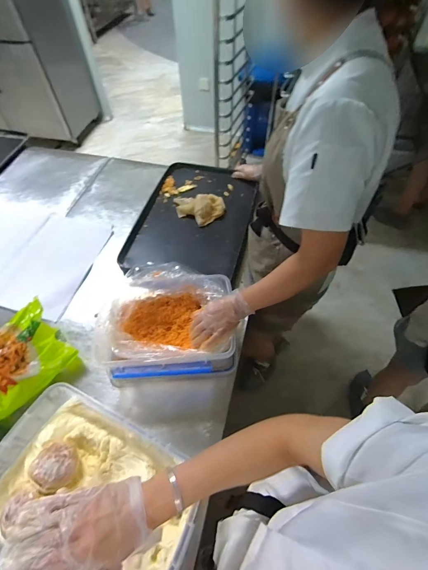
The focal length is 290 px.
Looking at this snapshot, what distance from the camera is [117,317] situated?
0.773m

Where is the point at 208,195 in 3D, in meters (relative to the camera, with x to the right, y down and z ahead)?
(-0.022, -0.334, 1.085)

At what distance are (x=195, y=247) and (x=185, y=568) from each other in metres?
0.844

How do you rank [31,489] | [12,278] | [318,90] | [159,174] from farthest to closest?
[159,174] > [12,278] > [31,489] > [318,90]

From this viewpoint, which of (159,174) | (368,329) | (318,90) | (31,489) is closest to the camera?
(318,90)

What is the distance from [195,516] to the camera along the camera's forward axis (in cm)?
52.3

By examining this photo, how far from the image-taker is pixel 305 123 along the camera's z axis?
491mm

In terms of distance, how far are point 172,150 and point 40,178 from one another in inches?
53.30

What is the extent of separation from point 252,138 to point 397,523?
2.292 metres

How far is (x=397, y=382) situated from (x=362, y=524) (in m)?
1.168

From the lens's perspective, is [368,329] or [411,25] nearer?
[411,25]

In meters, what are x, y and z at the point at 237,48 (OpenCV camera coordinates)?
(0.124, -1.263, 1.547)

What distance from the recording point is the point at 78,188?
1222 millimetres

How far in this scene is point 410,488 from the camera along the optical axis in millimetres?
217

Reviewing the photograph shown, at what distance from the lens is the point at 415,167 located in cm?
188.3

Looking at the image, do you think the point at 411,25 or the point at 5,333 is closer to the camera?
the point at 5,333

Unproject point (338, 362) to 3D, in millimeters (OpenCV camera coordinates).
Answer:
(721, 447, 1675)

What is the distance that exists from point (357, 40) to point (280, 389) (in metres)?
1.342

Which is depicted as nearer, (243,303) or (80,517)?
(80,517)

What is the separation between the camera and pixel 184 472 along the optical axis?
1.332ft

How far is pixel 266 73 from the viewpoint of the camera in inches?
70.66

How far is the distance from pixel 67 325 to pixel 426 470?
2.959 feet

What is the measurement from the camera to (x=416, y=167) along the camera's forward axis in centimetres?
186.6
